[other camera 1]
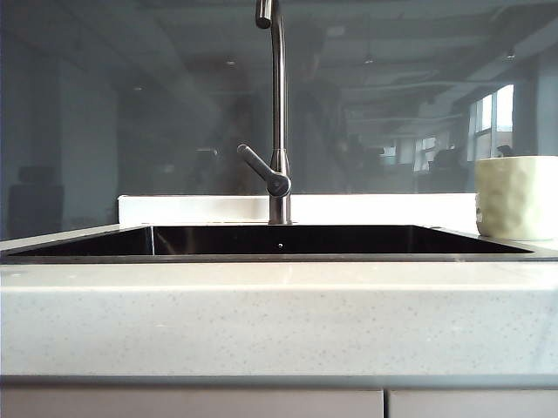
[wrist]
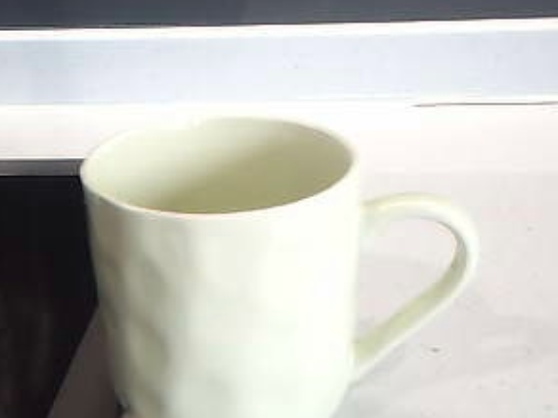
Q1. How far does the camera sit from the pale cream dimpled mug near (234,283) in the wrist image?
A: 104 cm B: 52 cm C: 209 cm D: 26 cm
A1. D: 26 cm

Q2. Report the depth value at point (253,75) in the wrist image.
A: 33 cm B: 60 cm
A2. B: 60 cm

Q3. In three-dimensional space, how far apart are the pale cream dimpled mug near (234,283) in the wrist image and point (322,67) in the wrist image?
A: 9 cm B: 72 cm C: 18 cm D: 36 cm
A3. D: 36 cm

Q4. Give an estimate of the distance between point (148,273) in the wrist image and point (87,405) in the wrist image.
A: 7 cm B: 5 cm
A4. A: 7 cm

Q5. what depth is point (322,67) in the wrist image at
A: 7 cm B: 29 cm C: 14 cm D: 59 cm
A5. D: 59 cm

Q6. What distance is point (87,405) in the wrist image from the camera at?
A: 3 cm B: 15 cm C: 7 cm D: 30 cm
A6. D: 30 cm

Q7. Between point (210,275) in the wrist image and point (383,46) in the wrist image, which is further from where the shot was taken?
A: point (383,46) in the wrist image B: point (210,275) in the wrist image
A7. A: point (383,46) in the wrist image

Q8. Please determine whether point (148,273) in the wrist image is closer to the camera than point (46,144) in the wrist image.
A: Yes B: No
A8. A: Yes

